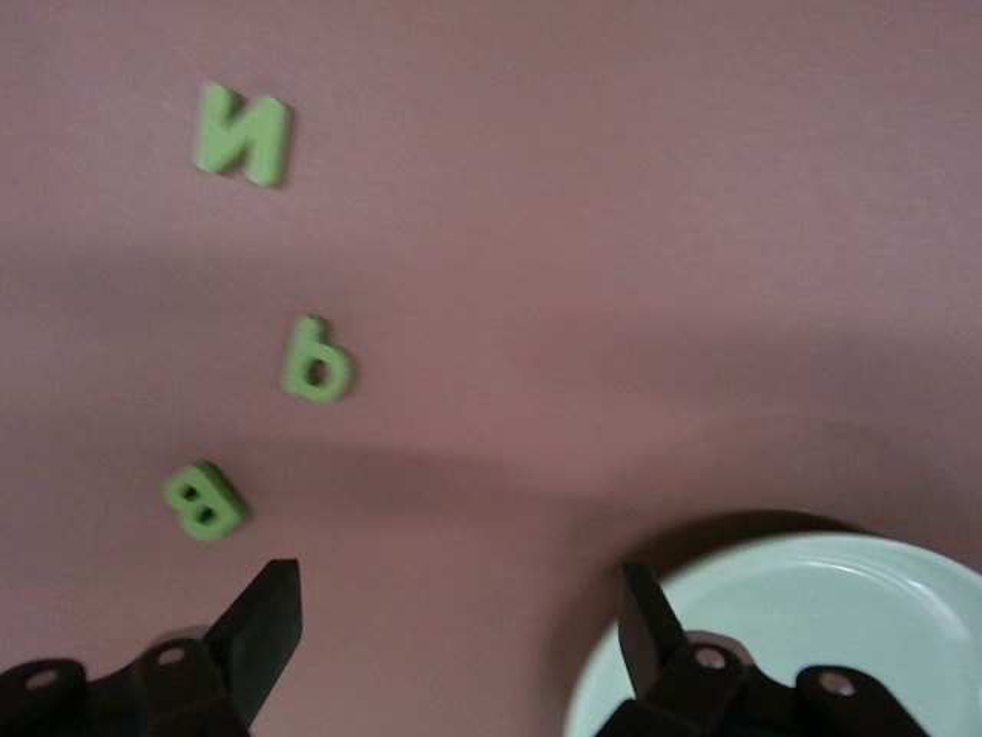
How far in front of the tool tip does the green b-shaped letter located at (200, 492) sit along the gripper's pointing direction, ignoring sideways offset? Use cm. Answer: approx. 8.8 cm
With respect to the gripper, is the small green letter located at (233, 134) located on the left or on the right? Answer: left
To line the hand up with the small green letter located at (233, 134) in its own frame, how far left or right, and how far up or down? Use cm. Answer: left: 8.7 cm; up: 14.6 cm
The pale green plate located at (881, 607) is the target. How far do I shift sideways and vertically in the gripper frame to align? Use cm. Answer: right: 17.2 cm; down: 4.3 cm
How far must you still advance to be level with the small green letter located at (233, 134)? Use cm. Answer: approx. 6.8 cm
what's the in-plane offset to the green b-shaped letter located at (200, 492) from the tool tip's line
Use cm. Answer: left: 11.6 cm; up: 0.5 cm
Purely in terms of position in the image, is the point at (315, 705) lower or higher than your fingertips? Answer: lower
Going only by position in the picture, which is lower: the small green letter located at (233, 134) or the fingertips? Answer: the fingertips
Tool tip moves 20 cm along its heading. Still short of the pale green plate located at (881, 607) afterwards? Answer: no
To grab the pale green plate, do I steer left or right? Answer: right
